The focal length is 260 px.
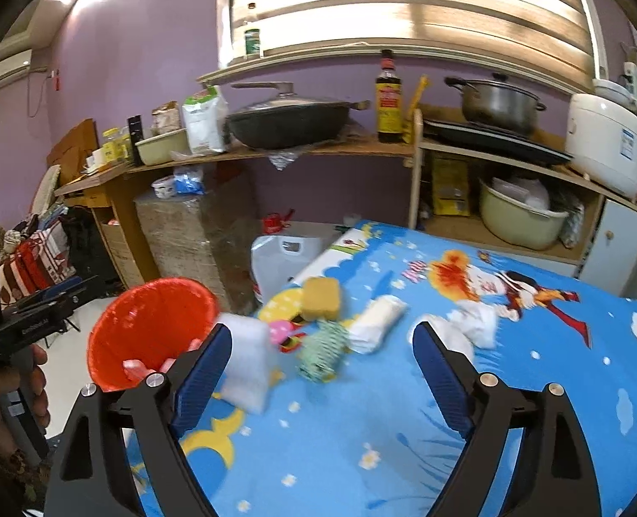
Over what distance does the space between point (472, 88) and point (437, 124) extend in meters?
0.174

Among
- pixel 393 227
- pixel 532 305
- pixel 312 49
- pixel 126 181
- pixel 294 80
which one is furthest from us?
pixel 126 181

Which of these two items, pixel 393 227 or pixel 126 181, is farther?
pixel 126 181

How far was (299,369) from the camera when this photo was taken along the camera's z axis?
0.278 meters

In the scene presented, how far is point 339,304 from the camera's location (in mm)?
323

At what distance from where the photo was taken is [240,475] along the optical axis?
0.560 ft

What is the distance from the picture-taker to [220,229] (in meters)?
0.827

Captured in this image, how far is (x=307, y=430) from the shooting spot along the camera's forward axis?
21.4 centimetres

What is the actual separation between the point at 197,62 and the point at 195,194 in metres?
0.608

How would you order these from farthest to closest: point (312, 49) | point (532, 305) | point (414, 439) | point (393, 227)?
point (312, 49) > point (393, 227) > point (532, 305) > point (414, 439)

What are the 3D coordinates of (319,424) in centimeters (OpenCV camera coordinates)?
(0.0, 16.4, 21.9)

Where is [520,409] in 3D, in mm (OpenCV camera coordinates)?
(61, 46, 50)

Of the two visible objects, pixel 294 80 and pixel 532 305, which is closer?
pixel 532 305

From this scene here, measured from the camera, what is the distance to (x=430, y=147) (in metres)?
0.448

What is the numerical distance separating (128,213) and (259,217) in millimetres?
569

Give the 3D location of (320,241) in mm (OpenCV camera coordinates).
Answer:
(6, -48, 735)

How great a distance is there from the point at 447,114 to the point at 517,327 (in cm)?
61.1

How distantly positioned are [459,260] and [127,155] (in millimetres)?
1152

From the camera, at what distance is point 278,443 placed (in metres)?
0.202

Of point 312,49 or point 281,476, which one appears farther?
point 312,49

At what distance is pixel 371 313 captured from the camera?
0.312 meters

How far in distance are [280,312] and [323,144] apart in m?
0.399

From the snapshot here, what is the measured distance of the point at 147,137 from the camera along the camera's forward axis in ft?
2.514
